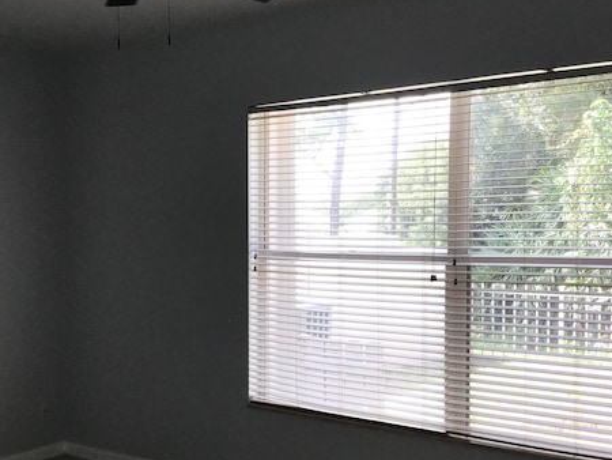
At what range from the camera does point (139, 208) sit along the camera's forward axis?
15.6 ft

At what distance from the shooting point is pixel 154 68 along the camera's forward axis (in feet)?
15.4

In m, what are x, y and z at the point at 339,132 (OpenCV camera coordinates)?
(0.17, -0.50, 3.96)

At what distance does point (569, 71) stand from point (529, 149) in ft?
1.17

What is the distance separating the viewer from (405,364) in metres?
3.74

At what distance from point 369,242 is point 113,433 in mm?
2260

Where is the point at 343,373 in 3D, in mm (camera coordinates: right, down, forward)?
(193, 744, 3935)

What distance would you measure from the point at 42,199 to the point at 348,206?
2.23 meters

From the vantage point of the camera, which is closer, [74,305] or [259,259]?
[259,259]

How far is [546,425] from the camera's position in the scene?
3.35 metres

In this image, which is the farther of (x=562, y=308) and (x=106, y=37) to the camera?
(x=106, y=37)

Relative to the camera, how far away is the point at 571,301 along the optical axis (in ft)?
10.8

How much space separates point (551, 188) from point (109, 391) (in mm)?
3060

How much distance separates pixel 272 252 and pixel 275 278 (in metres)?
0.14

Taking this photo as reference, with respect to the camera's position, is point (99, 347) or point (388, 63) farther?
point (99, 347)

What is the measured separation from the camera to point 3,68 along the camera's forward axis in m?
4.76

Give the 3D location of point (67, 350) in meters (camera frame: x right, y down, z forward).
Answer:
(-1.62, 0.82, 5.10)

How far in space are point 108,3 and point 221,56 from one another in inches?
62.5

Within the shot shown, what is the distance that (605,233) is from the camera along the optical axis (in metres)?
3.25

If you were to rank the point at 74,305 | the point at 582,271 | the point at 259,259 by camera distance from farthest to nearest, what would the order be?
the point at 74,305 > the point at 259,259 > the point at 582,271

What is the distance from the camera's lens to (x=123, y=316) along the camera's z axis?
15.9ft

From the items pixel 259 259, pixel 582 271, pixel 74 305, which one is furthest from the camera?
pixel 74 305

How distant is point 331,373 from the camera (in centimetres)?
398
